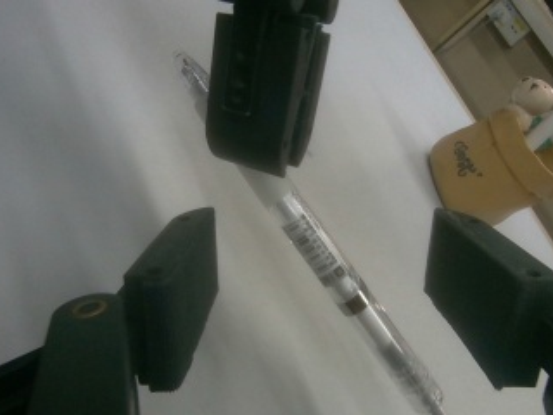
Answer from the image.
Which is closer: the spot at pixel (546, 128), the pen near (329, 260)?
The pen near (329, 260) is nearer the lens.
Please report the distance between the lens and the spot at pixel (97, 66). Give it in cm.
Maybe 17.4 cm.
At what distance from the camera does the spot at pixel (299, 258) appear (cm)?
Looks like 18.9 cm.
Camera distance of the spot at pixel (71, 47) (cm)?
17.0 cm from the camera.
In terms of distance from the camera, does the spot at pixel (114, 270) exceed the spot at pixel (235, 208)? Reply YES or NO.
NO
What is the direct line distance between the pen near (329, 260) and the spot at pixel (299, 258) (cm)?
It's about 7.3 cm.
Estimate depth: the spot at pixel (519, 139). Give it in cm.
The depth is 26.0 cm.
